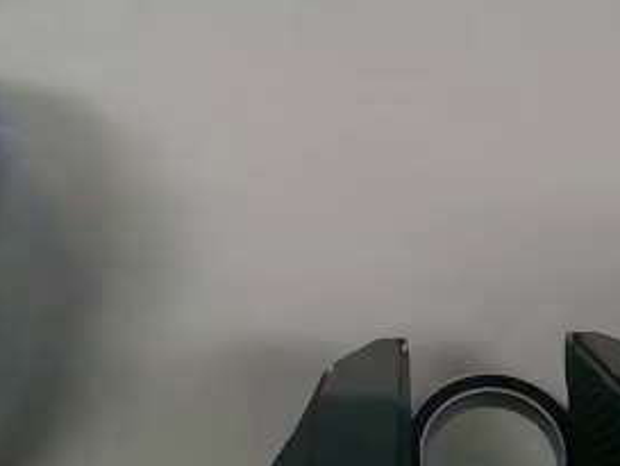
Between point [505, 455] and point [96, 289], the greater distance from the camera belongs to point [96, 289].
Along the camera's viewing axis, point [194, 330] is 12.5 centimeters out.
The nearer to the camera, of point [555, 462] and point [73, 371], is point [555, 462].
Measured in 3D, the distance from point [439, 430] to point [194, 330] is 3.7 centimeters.
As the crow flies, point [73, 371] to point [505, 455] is 5.9 centimeters.
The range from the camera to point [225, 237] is 13.4 centimeters.
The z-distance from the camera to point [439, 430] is 10.8 centimeters.
